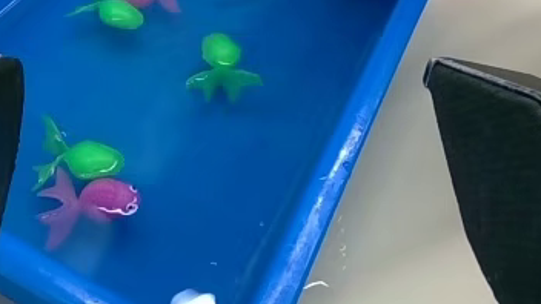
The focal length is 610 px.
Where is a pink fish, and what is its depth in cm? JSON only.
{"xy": [109, 198], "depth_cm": 22.9}
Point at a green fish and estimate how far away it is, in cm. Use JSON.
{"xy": [91, 160], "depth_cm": 23.7}
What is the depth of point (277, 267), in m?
0.17
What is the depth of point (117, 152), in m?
0.25
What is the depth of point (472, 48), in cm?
32.6
